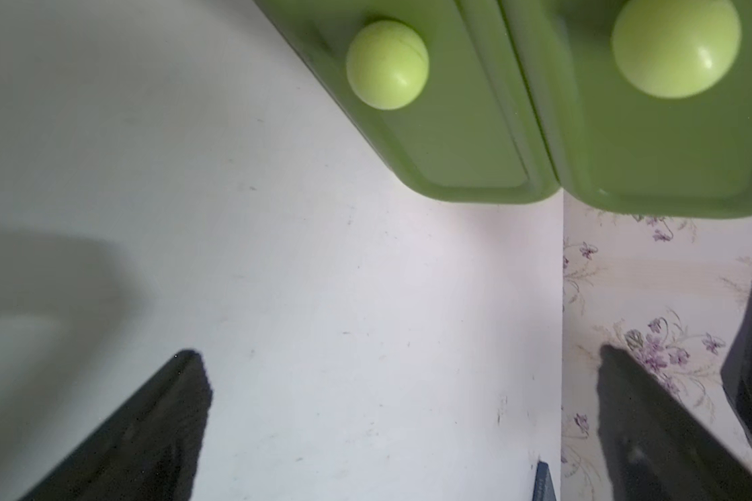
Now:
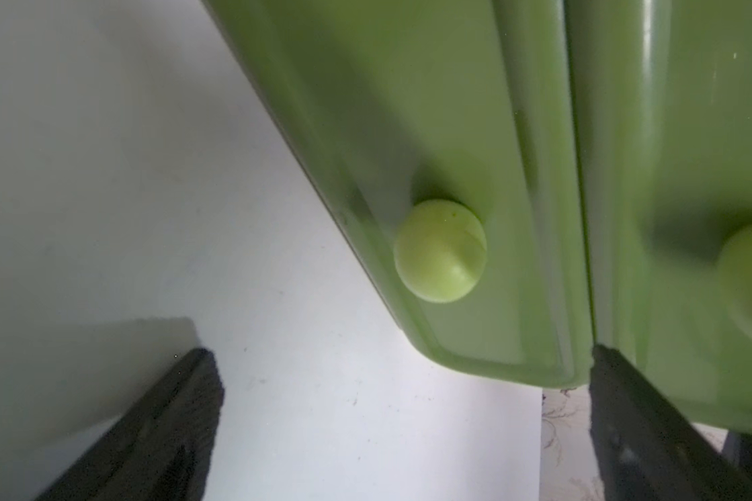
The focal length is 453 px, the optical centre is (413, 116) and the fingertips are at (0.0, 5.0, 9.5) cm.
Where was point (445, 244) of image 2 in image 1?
[384, 52]
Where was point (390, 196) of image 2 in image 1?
[339, 23]
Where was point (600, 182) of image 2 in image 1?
out of view
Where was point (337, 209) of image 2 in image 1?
[302, 48]
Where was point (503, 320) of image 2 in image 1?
[471, 143]
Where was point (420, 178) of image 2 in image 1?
[362, 3]
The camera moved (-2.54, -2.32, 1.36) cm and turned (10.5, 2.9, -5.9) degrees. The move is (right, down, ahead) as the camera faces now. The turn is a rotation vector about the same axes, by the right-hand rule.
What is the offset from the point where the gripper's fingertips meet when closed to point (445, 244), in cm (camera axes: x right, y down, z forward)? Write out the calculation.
Same point in image 1: (384, 52)
Lens distortion: small, but non-square pixels can throw off triangulation
Depth by eye: about 10.8 cm
Right of the camera: about 0.8 cm
Down from the camera: about 2.9 cm
From the fingertips = (right, down, depth) - fingertips = (0.8, 2.9, 10.8) - (0.0, 5.0, 9.5) = (0.8, -2.1, 1.3) cm
If I closed now, would that point be between the fingertips? no
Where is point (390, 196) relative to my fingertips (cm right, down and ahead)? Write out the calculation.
Same point in image 1: (339, 23)
Lens distortion: small, but non-square pixels can throw off triangulation
Depth by eye: about 12.0 cm
Right of the camera = (x - centre x) * depth / focal length = (390 - 413) * 12.0 / 453 = -0.6 cm
Down from the camera = (y - centre y) * depth / focal length = (196 - 116) * 12.0 / 453 = 2.1 cm
From the fingertips = (right, down, depth) - fingertips = (-0.6, 2.1, 12.0) - (0.0, 5.0, 9.5) = (-0.6, -2.9, 2.5) cm
If I closed now, would that point be between the fingertips? no
